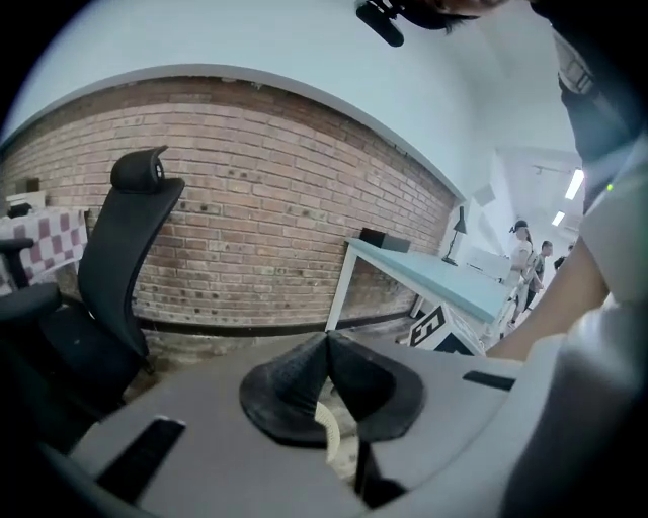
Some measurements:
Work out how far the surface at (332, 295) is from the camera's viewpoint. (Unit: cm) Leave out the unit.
105.1

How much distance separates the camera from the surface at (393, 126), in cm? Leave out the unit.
65.7

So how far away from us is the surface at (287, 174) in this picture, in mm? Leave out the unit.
685

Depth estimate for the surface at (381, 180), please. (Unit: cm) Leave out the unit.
89.7

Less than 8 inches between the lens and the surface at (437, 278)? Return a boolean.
false

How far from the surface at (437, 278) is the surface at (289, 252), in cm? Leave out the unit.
70.6

